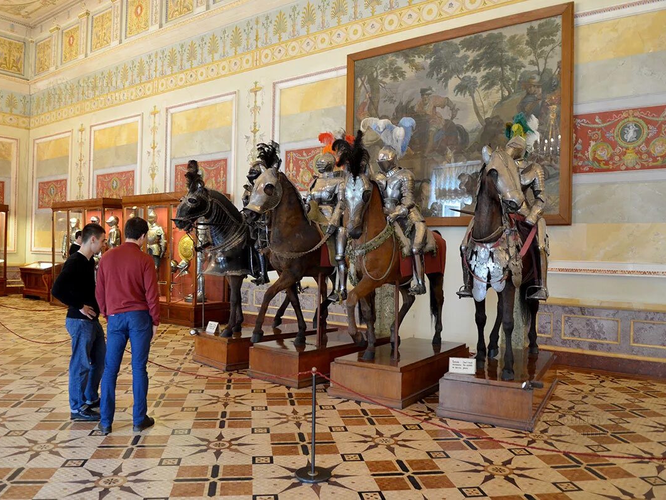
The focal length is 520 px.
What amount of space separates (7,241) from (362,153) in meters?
15.9

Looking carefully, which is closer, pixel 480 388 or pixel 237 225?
pixel 480 388

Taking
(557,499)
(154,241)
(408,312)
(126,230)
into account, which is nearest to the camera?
(557,499)

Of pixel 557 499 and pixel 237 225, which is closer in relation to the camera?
pixel 557 499

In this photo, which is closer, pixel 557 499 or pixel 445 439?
pixel 557 499

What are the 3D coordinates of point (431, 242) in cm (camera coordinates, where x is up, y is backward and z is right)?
(9, -656, 123)

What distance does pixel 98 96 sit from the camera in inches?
598

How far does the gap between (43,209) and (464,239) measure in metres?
16.1

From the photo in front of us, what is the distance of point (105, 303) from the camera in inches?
180

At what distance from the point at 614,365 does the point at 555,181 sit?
2670 millimetres

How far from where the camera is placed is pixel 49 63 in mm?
17151

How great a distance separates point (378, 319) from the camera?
8.92 meters

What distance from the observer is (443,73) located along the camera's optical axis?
873 cm

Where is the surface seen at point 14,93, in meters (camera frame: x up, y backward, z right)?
(5.33, -17.52, -10.85)

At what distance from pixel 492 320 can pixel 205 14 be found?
9.55 meters

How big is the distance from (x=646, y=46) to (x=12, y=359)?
9.89 metres

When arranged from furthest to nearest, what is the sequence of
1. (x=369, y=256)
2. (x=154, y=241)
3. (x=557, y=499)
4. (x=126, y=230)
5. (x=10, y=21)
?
(x=10, y=21) → (x=154, y=241) → (x=369, y=256) → (x=126, y=230) → (x=557, y=499)

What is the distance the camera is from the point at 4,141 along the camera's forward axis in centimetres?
1722

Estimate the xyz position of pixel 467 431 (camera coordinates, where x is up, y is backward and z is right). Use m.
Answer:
(-1.66, -4.82, 1.24)

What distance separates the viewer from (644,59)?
7218mm

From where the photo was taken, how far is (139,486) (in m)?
3.50

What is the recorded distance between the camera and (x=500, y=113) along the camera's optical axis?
8.13m

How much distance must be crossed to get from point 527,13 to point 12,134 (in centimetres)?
1676
